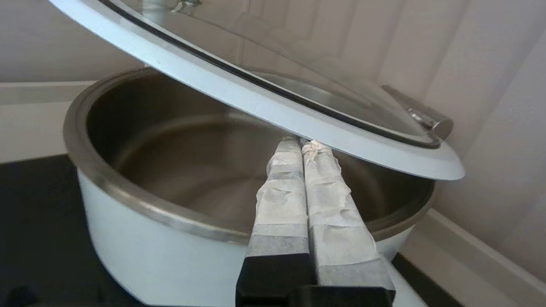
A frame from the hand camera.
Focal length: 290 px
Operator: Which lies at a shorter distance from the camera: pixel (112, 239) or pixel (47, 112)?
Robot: Pixel (112, 239).
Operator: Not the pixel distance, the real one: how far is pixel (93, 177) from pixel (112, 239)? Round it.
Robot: 5 centimetres.
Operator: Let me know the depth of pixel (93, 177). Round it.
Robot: 16 centimetres.
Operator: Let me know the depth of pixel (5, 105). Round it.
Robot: 42 centimetres.
